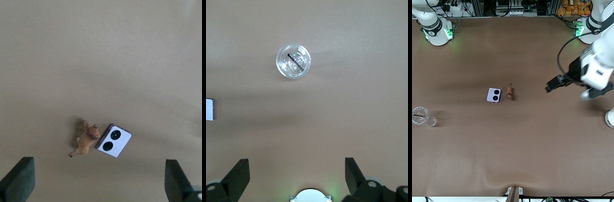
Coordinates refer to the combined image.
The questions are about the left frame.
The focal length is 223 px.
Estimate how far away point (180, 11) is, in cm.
60.8
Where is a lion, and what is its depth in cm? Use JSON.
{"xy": [84, 140], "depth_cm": 57.6}
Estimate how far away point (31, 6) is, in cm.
47.2
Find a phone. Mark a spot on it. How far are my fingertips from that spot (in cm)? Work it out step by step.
Where the fingertips would meet: pixel (100, 172), depth ≈ 16.4 cm
Phone: pixel (113, 140), depth ≈ 63.8 cm
Forward = object depth - fingertip depth = 63.8 - 16.4 = 47.4 cm
Right of the fingertips ≈ 0.9 cm
Down from the fingertips ≈ 8.9 cm
Total distance = √(forward² + right² + down²) = √(47.4² + 0.9² + 8.9²) = 48.2 cm
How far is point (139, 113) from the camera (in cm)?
65.8
